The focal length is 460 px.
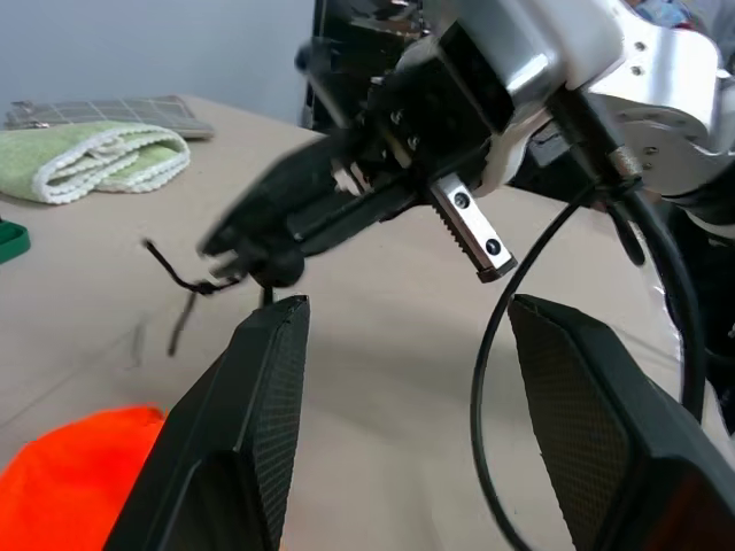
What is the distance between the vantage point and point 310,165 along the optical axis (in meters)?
0.150

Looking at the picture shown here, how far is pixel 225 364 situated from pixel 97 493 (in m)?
0.138

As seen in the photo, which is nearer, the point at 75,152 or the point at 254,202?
the point at 254,202

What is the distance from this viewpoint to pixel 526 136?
0.500 ft

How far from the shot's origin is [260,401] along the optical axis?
64 millimetres

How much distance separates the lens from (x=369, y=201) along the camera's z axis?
157 millimetres

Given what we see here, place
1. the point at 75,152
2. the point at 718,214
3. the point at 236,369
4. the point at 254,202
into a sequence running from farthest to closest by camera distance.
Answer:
the point at 75,152 → the point at 718,214 → the point at 254,202 → the point at 236,369

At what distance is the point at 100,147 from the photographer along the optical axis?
0.428 meters

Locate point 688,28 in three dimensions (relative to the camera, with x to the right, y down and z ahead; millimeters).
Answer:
(145, -113, 203)

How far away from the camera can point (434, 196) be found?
154 millimetres

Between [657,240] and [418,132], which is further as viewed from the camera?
[418,132]

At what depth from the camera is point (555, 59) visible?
111 millimetres

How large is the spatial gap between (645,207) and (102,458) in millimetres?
203

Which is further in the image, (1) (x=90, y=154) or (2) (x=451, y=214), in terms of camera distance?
(1) (x=90, y=154)

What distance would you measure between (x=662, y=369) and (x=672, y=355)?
0.027 meters

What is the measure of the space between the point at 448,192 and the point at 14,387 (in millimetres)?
248

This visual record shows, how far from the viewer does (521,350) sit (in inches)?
3.98

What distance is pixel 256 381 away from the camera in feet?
0.217

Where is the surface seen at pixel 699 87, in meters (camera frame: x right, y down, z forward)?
(0.137, -0.079, 0.186)

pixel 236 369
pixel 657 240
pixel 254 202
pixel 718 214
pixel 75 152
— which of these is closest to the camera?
pixel 236 369

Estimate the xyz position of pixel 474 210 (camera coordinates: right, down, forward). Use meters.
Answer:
(0.036, -0.022, 0.153)

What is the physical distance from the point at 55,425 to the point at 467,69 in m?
0.245

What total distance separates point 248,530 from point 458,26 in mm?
119
